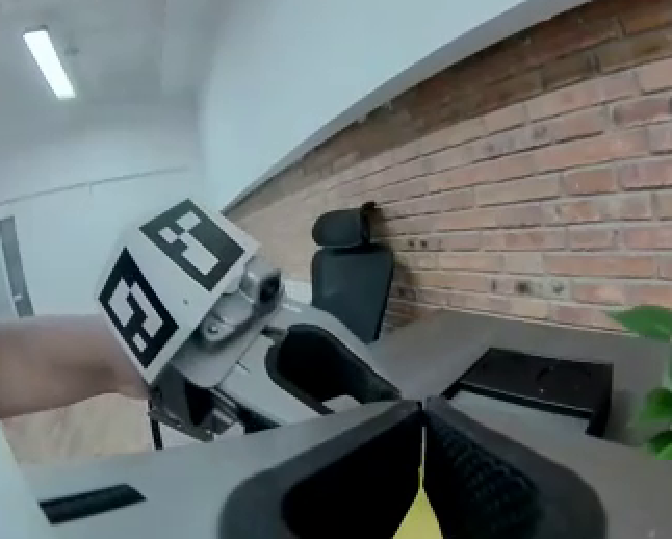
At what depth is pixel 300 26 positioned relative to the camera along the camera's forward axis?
39.88 inches

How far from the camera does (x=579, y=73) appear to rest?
397 mm

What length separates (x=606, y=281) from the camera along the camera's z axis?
464mm

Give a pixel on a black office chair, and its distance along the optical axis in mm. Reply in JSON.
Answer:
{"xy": [350, 277], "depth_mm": 1095}

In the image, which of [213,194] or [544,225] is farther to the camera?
[213,194]

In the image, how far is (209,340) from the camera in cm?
17.6

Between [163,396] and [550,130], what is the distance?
0.699 meters

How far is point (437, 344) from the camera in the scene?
70.0cm

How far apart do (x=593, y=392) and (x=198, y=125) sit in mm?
4382

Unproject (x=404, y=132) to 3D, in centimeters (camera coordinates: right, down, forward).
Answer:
(19.1, -41.1, 86.7)

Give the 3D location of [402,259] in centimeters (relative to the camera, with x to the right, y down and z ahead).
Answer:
(22.1, -3.4, 104.0)

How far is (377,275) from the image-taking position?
96.9 cm

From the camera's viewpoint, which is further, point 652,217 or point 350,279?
point 350,279

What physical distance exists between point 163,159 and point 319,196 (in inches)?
124.47

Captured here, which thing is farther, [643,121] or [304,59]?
[304,59]

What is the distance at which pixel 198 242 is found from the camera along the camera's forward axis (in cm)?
18.2

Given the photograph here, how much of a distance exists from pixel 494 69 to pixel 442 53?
127 mm

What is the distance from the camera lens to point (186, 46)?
2.671m
